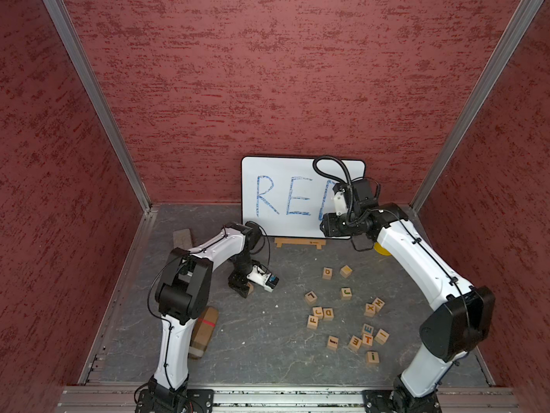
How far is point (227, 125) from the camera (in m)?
0.97
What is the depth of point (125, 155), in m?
1.04
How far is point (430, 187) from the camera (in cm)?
115.8
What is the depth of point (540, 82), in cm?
70.4
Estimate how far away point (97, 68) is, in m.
0.84
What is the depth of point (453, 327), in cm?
45.0
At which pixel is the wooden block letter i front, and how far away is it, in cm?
(372, 356), 81.4 cm
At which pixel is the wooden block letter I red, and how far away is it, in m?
(333, 342), 0.840 m
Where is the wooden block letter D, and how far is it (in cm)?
(328, 314), 89.6 cm
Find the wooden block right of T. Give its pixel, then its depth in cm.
(381, 336), 85.0 cm
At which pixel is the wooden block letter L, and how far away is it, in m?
(310, 297), 0.928 m
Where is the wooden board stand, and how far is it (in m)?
(280, 241), 1.060 m
